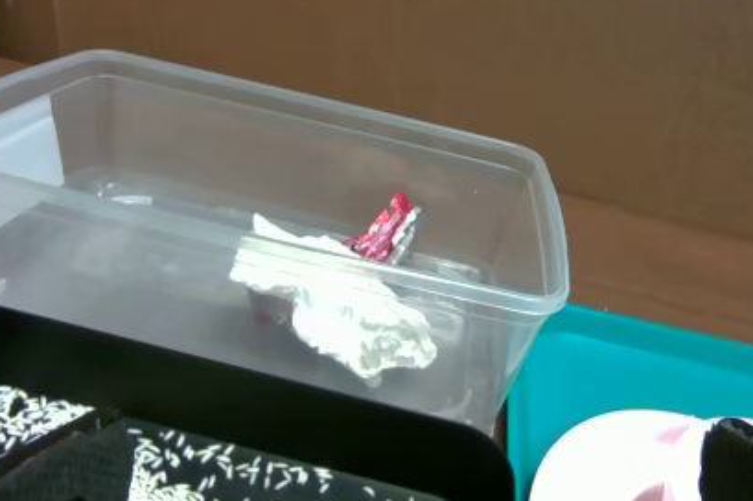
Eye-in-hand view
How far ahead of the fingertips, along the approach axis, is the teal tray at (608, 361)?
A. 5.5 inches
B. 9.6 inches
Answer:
B
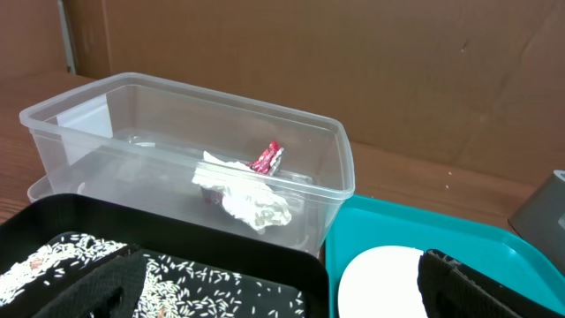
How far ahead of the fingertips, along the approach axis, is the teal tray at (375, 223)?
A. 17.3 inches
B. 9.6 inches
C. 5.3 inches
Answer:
B
